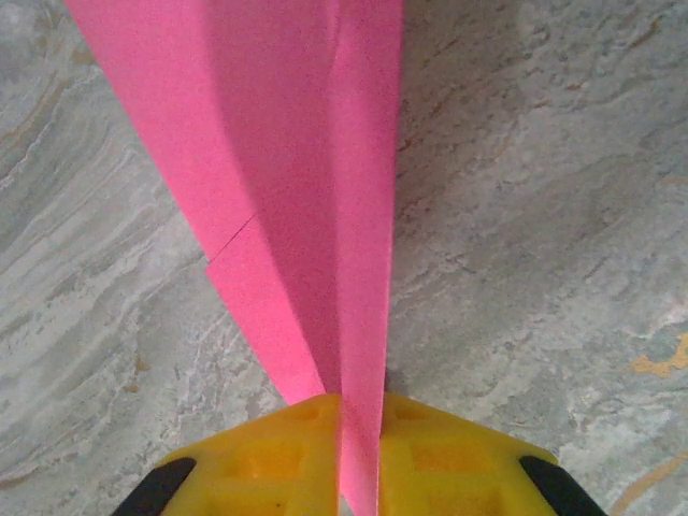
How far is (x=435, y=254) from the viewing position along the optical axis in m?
0.097

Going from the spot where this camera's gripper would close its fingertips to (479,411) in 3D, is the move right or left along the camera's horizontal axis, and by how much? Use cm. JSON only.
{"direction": "right", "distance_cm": 2.9}

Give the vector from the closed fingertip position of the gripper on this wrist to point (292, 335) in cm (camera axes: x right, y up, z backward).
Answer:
(-1.5, 1.6, -1.2)

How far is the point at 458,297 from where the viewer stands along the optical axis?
0.316 feet

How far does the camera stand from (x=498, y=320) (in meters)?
0.095

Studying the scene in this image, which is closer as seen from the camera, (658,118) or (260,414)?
(658,118)

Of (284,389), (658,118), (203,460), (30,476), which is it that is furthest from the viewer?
(30,476)

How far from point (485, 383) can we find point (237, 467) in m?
0.058

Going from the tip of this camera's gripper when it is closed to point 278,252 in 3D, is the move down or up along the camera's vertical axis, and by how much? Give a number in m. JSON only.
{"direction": "up", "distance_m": 0.037}

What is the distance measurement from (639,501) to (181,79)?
0.472 feet

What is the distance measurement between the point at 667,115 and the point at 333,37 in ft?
0.235

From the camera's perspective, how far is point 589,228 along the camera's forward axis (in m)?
0.089

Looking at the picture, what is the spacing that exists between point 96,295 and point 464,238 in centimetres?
10.2

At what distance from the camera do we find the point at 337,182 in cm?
9.9

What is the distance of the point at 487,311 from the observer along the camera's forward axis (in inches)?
3.75

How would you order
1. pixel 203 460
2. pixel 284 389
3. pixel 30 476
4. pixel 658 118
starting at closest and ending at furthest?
1. pixel 203 460
2. pixel 658 118
3. pixel 284 389
4. pixel 30 476

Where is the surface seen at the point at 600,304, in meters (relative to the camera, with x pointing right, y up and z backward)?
(0.054, -0.010, -0.090)

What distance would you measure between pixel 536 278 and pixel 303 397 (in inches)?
2.44

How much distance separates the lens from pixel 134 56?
0.108 meters

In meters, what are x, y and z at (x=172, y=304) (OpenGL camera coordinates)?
(-0.048, -0.012, -0.113)

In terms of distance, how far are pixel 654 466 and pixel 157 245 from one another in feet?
0.422

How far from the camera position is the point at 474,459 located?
68 mm

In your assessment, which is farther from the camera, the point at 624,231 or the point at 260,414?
the point at 260,414

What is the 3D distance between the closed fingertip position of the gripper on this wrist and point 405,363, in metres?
0.017

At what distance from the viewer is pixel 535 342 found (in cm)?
9.3

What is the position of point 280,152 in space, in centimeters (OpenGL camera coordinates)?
(-1.6, 2.5, -10.0)
